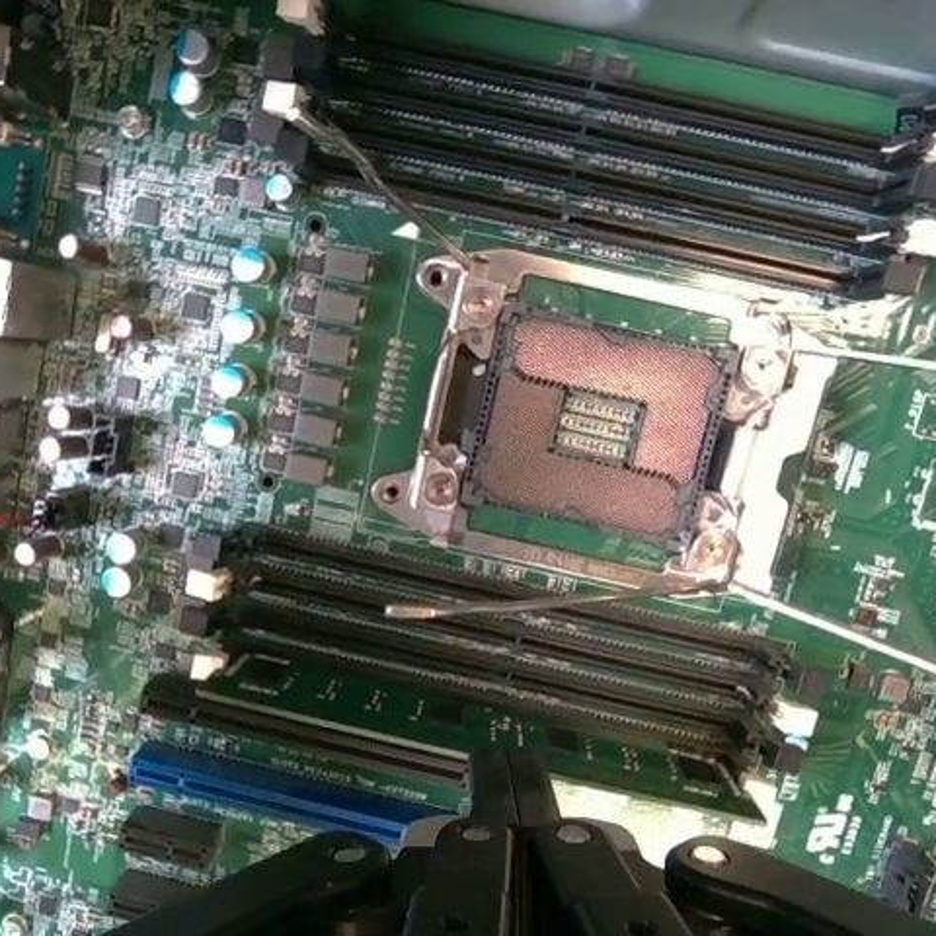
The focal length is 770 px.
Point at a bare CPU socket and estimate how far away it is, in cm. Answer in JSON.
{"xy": [589, 420], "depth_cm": 19.5}
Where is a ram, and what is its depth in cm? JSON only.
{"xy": [463, 706], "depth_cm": 20.0}
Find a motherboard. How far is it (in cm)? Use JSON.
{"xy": [911, 763], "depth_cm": 20.2}
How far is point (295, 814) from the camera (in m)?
0.20
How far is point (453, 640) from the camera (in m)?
0.20
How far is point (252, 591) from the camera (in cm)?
20.1
